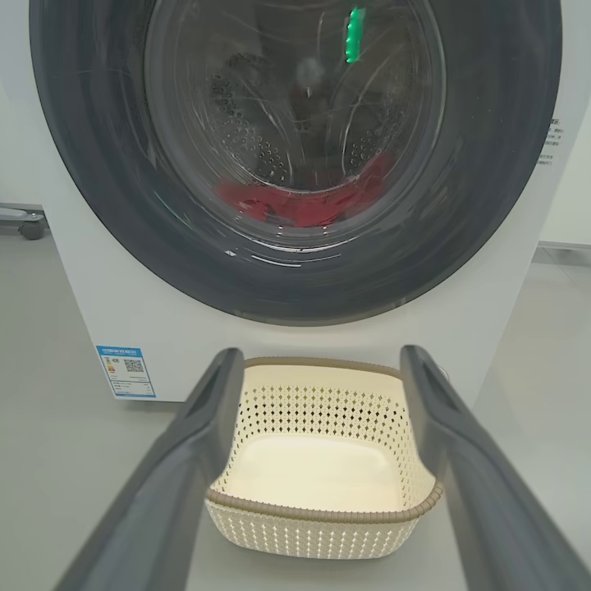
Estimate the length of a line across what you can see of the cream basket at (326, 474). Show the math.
True span ≈ 24.1 cm
Edges: (317, 558), (339, 362)
Apparent span = √((339 - 317)² + (558 - 362)²) = 197 px
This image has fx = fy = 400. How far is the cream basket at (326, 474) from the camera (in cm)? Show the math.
Depth = focal length × true span / apparent span = 400 × 24.1 / 197 = 48.9 cm
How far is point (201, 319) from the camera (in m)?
0.551
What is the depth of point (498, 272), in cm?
49.4
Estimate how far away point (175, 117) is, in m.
0.435
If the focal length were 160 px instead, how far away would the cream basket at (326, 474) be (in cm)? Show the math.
Depth = focal length × true span / apparent span = 160 × 24.1 / 197 = 19.6 cm
